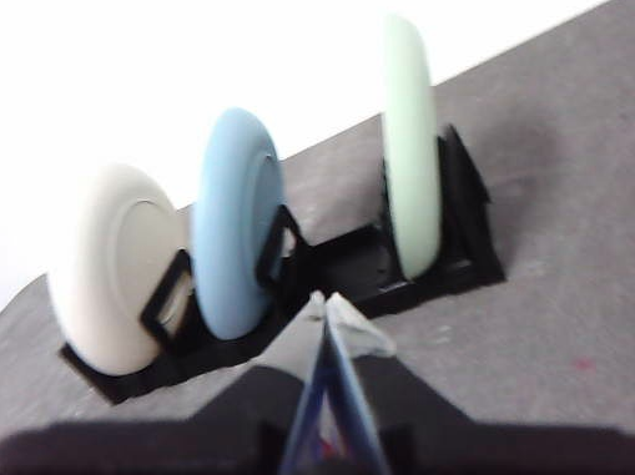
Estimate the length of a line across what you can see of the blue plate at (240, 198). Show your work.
Real span ≈ 18.3 cm
Edges: (221, 338), (250, 113)
Span in the image = √((250 − 221)² + (338 − 113)²) = 227 px
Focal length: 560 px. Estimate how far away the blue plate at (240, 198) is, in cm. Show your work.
Depth = focal length × real span ÷ span in the image = 560 × 18.3 ÷ 227 = 45.1 cm
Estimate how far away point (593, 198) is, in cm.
42.8
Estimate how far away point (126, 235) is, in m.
0.51
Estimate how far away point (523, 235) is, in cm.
43.8
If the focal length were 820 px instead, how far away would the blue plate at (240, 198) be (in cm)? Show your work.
Depth = focal length × real span ÷ span in the image = 820 × 18.3 ÷ 227 = 66.1 cm
